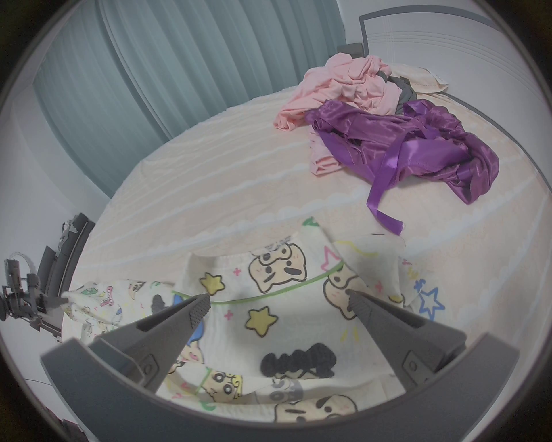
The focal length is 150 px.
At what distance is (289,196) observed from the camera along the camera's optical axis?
0.178 metres

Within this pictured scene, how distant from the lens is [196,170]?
320 mm

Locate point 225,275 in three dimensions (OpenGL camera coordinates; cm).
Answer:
(-4.7, -5.1, -13.2)

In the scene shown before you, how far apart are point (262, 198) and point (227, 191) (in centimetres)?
6.8

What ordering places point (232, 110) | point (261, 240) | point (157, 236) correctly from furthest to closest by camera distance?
1. point (232, 110)
2. point (157, 236)
3. point (261, 240)

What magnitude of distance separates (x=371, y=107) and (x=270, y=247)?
1.249ft

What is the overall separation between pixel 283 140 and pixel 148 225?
1.083 ft

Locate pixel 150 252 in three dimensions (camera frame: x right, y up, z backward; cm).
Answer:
(-20.8, -5.1, -19.9)

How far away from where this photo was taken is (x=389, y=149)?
0.131 m

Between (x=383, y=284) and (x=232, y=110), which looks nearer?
(x=383, y=284)

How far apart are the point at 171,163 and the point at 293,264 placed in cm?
58.2

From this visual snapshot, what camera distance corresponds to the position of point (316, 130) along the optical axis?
0.213m

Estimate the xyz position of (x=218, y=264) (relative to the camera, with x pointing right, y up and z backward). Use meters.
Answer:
(-0.058, -0.043, -0.142)

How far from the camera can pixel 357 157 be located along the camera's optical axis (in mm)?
167

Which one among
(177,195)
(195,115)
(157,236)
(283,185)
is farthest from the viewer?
(195,115)

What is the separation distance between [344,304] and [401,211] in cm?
11.3

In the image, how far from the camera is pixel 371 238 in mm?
101

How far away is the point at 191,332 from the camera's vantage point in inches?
2.54

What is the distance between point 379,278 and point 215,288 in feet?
0.417

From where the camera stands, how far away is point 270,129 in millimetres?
331

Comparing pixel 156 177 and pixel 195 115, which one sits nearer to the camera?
pixel 156 177

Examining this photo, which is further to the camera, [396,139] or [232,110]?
[232,110]

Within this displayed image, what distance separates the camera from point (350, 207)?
0.474 ft
